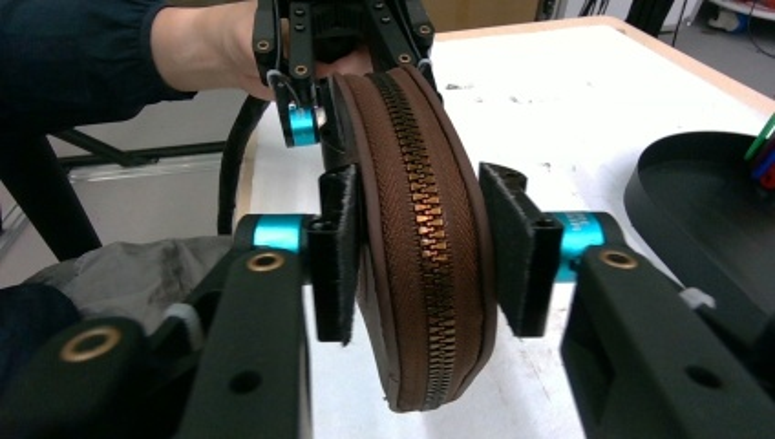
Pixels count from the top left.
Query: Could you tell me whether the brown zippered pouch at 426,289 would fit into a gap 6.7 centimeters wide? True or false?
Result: True.
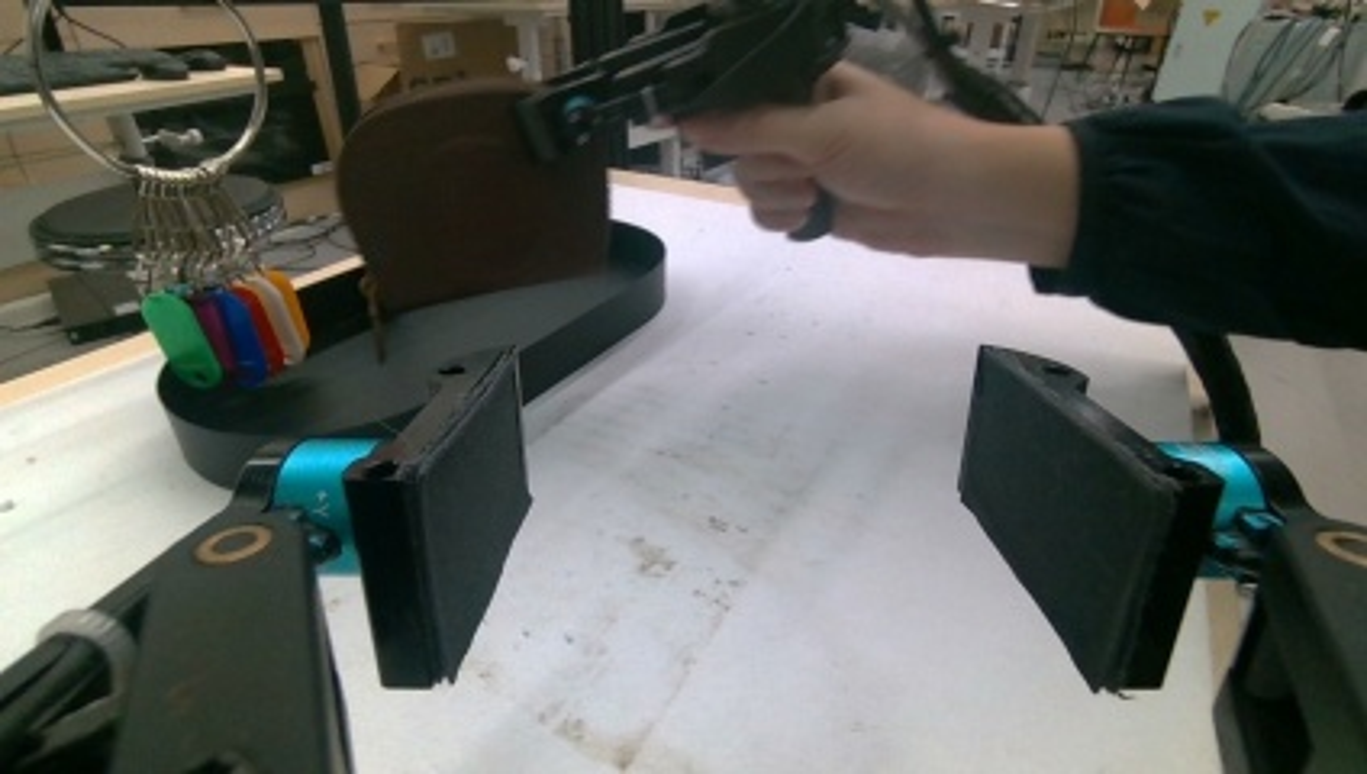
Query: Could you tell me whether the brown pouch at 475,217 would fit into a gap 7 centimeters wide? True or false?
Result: False.
